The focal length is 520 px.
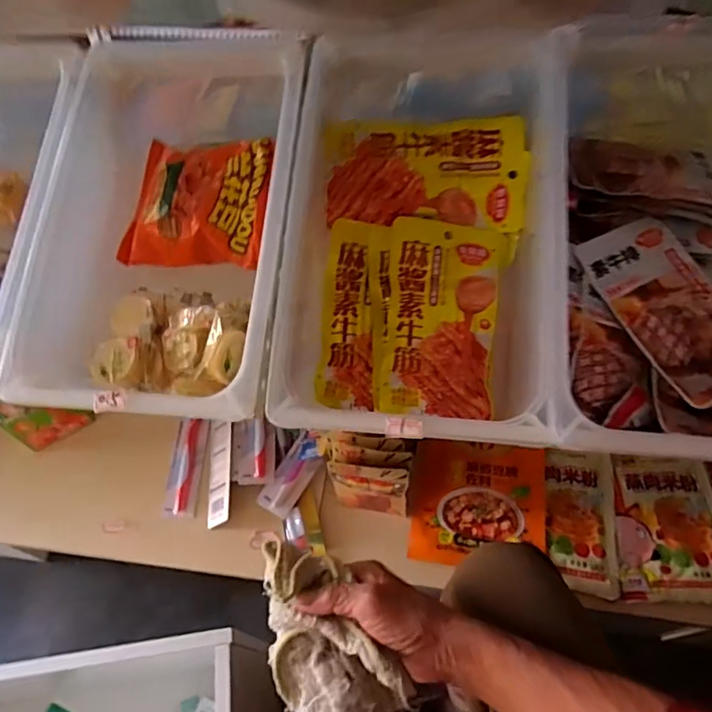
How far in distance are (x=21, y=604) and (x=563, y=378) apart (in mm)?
949

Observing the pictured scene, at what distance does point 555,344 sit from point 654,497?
0.36 metres

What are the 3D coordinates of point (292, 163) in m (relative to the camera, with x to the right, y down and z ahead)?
(-0.049, -0.151, 0.410)

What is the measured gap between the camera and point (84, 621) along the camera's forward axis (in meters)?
0.82

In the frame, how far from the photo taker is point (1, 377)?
38.8 centimetres

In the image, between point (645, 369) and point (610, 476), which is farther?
point (610, 476)

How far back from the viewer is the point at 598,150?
46.3 centimetres

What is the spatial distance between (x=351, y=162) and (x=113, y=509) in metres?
0.53

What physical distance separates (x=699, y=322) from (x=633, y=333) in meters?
0.05

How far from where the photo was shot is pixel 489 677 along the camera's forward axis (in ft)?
1.15

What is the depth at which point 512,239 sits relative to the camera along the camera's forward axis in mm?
457

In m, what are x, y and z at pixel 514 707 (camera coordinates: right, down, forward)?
(0.104, 0.230, 0.345)

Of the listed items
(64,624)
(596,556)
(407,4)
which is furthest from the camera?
(64,624)

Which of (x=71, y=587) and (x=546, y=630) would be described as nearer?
(x=546, y=630)

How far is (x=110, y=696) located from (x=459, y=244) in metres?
0.81

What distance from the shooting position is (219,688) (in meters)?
0.55

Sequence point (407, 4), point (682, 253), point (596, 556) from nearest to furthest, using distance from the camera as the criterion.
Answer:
point (407, 4)
point (682, 253)
point (596, 556)

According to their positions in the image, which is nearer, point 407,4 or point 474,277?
point 407,4

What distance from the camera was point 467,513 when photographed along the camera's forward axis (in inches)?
23.29

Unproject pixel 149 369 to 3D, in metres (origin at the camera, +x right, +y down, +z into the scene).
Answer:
(-0.178, 0.012, 0.453)

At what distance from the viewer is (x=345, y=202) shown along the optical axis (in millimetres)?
456

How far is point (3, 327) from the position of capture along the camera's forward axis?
401 millimetres

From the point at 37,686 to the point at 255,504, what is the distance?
47.9 centimetres
